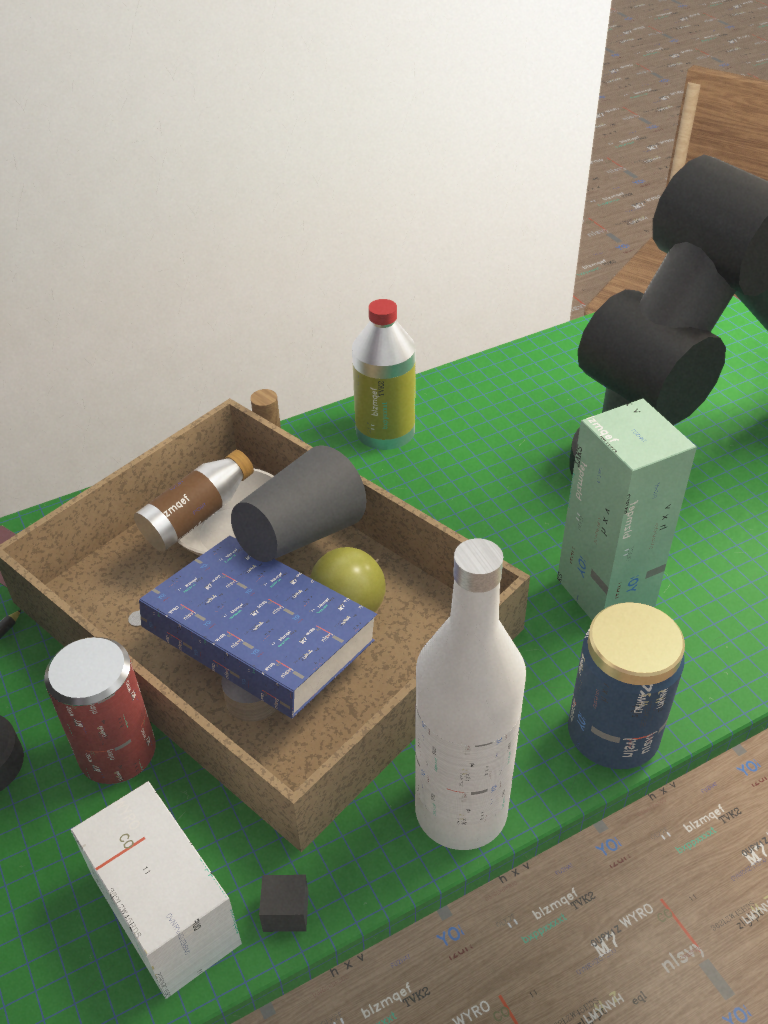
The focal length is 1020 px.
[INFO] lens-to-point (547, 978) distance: 164cm
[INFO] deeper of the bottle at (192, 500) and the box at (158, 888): The bottle
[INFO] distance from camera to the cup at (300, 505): 93cm
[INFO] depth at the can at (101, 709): 78cm
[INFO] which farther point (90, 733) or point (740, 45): Point (740, 45)
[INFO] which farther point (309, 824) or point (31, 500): Point (31, 500)
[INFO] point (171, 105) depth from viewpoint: 119cm
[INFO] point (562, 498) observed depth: 109cm
